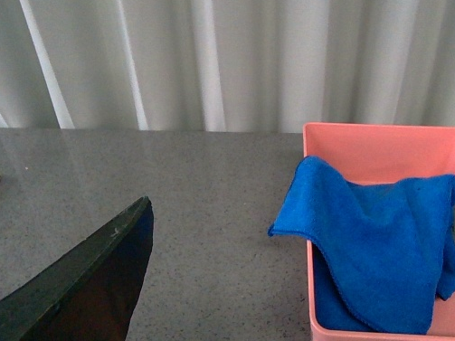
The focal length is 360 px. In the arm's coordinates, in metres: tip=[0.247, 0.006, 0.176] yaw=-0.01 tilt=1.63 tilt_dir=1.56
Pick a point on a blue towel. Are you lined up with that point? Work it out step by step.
Blue towel: pixel (375, 246)
Where the gripper would land, going straight down: below the image
Gap right in the image ≈ 0.104 m
Gap up in the image ≈ 0.210 m
Image right, in the arm's axes = (cos(yaw), sin(yaw)) = (cos(-0.01), sin(-0.01)) = (1.000, -0.010)
Image up, in the arm's axes = (-sin(yaw), cos(yaw)) = (0.010, 1.000)
Move = gap right · image right + gap up · image up = 0.104 · (1.000, -0.010) + 0.210 · (0.010, 1.000) = (0.106, 0.209) m
New position = tip + move = (0.247, 0.006) + (0.106, 0.209) = (0.353, 0.215) m
Length of the move = √(0.106² + 0.209²) = 0.234 m
Lined up (within 0.02 m)? 0.234 ≥ 0.02, so no
